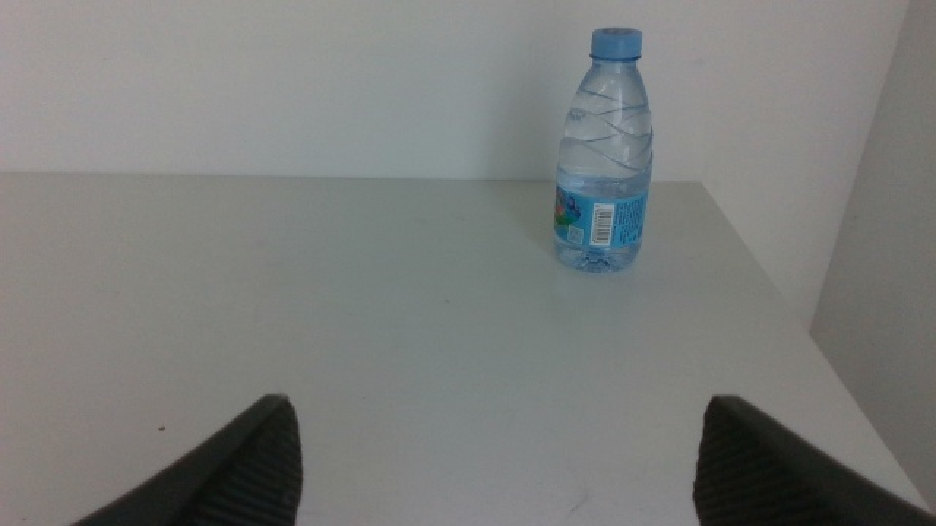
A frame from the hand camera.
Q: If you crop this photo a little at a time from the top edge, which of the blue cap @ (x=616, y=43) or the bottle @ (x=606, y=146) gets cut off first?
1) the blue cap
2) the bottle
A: 1
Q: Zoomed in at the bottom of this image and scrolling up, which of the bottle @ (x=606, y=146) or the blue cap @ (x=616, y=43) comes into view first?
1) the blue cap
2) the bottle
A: 2
